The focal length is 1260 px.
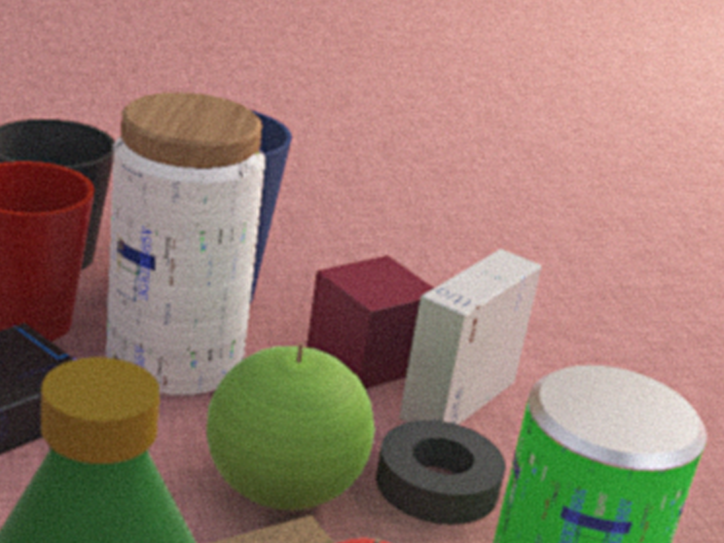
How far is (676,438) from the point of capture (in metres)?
0.51

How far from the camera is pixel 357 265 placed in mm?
738

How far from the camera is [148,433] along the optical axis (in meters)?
0.32

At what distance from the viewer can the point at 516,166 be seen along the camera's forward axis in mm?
1060

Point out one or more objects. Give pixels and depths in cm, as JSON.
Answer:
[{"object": "cup", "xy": [28, 246], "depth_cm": 67.3}]

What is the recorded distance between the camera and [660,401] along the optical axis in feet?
1.75

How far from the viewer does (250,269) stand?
67.4 centimetres

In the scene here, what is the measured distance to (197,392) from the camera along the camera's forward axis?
679 millimetres

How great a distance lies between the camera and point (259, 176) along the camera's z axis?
0.65 metres
